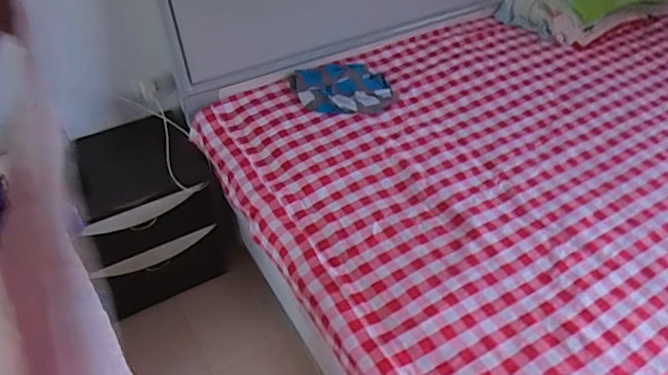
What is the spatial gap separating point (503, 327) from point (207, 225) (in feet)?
2.636

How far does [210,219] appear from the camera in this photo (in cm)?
137.9

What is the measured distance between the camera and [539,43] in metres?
1.611

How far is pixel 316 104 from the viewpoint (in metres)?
1.376

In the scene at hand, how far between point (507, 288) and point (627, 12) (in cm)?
119.8

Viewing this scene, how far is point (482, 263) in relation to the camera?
3.405ft

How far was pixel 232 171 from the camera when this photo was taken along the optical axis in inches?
50.47

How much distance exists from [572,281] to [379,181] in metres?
0.457

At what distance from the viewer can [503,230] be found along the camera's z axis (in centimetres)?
110.3

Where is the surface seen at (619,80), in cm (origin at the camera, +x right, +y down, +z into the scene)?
(82.1, -31.0, 149.1)

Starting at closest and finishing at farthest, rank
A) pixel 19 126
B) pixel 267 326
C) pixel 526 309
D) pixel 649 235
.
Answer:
pixel 526 309, pixel 649 235, pixel 19 126, pixel 267 326

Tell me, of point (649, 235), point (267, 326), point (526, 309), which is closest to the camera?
point (526, 309)

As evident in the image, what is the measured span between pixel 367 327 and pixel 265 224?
0.347 m

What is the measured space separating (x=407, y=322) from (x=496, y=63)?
912mm

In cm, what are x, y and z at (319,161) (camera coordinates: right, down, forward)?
(-3.5, -6.4, 126.0)

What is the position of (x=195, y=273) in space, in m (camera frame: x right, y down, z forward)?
(-0.410, 0.256, 1.535)

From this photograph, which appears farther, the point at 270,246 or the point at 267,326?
the point at 267,326

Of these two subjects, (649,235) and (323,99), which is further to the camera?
(323,99)

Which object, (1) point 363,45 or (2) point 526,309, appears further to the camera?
(1) point 363,45

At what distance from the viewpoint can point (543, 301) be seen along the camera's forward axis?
976 mm

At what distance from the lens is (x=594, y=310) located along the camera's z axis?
95.7cm

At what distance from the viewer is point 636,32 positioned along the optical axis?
1652 millimetres

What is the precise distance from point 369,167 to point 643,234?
0.606 metres
